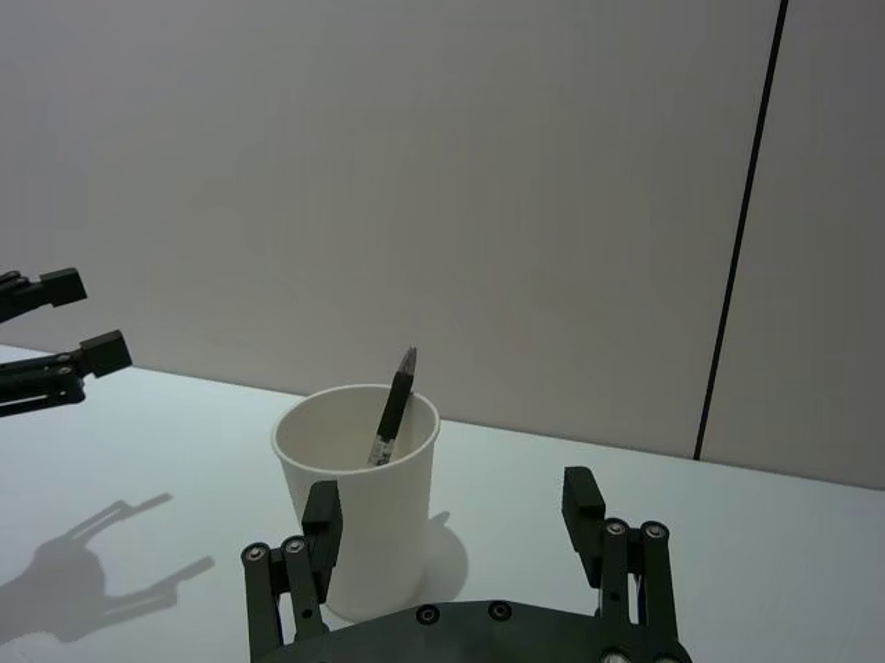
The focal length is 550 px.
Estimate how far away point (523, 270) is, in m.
0.44
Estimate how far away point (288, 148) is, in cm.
46.2
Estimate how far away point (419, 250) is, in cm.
45.9
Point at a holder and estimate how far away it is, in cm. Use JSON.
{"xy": [380, 525], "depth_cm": 27.7}
